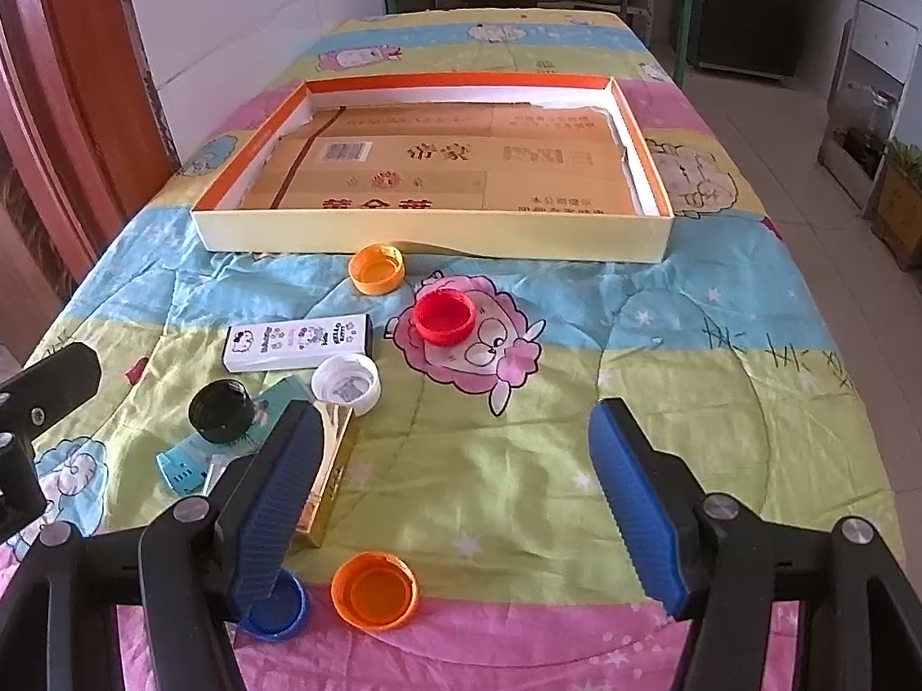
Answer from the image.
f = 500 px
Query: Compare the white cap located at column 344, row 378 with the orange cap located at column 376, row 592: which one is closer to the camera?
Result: the orange cap
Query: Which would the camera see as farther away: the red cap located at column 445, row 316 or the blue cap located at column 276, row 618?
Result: the red cap
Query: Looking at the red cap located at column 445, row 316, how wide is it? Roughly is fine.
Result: about 3 centimeters
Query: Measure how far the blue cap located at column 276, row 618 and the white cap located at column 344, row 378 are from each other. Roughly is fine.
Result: about 11 centimeters
